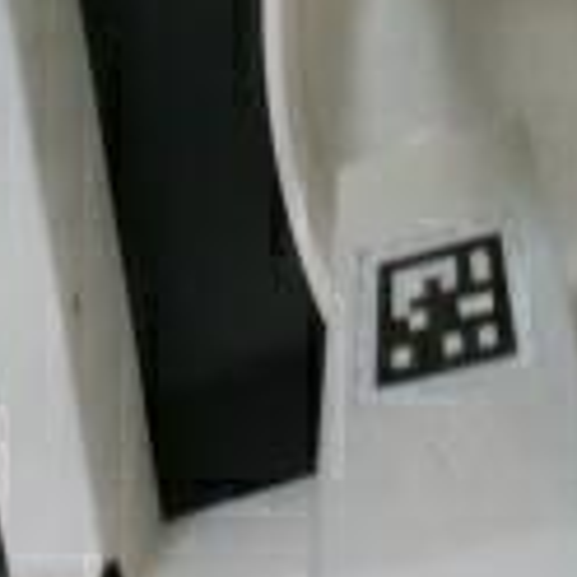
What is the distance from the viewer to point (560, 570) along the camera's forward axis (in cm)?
8.0

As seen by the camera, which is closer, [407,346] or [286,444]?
[407,346]

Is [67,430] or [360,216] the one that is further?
[67,430]

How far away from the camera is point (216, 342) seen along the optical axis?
7.20 inches

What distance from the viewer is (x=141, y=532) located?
178mm

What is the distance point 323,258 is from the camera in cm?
14.8

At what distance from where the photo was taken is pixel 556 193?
0.16m

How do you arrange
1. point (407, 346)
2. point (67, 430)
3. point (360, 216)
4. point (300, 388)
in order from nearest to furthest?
point (407, 346), point (360, 216), point (67, 430), point (300, 388)

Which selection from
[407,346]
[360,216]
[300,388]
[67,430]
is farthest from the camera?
[300,388]

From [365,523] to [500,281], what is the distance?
35 mm

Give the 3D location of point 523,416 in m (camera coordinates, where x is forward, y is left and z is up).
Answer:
(0.092, -0.030, -0.009)

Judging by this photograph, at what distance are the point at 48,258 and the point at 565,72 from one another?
0.361 ft

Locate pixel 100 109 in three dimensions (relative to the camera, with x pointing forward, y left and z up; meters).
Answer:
(0.179, 0.044, 0.024)

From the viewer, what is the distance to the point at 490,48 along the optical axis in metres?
0.16

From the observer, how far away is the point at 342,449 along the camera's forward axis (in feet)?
0.32

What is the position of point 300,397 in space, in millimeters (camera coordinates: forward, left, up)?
(181, -3, -15)

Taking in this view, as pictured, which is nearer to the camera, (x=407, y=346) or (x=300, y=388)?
(x=407, y=346)

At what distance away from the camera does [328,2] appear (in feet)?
0.53

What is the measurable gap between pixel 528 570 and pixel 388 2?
0.10m

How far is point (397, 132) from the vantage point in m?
0.16

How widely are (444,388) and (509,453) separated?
0.01 meters

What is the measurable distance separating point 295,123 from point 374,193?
0.02 metres

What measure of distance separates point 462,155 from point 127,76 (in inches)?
3.25
